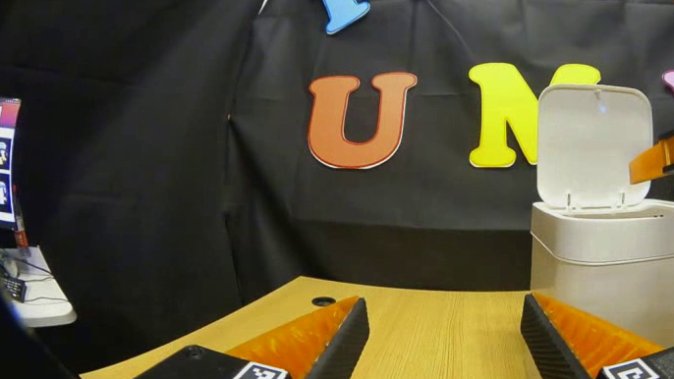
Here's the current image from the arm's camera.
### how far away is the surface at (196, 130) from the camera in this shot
777 mm.

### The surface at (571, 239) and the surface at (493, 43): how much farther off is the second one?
449 mm.

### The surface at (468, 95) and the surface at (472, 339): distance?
601 mm.

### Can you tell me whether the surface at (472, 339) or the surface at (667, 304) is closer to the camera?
The surface at (667, 304).

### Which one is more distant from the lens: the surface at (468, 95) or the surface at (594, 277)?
The surface at (468, 95).

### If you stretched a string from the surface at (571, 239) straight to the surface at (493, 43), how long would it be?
683 mm.

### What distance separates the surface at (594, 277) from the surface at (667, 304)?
103 mm.

